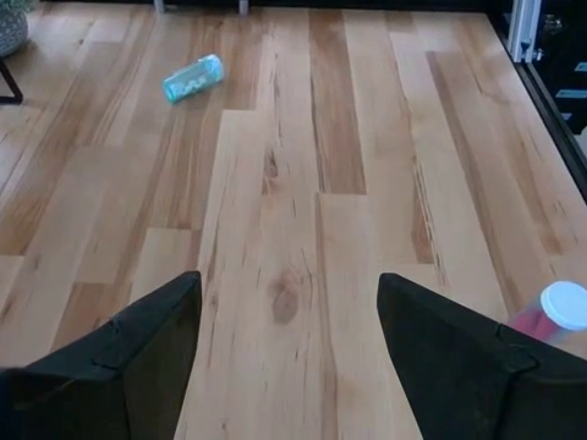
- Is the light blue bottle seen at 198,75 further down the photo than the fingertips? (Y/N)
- N
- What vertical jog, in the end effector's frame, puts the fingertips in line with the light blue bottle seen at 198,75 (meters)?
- 0.060 meters up
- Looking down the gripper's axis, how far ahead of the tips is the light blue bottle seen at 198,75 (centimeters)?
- 33.5 centimeters
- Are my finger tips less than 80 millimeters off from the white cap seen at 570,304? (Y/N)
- N
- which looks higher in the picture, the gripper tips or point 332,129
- point 332,129
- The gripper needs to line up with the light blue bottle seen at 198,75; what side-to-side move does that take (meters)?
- 0.076 meters to the left
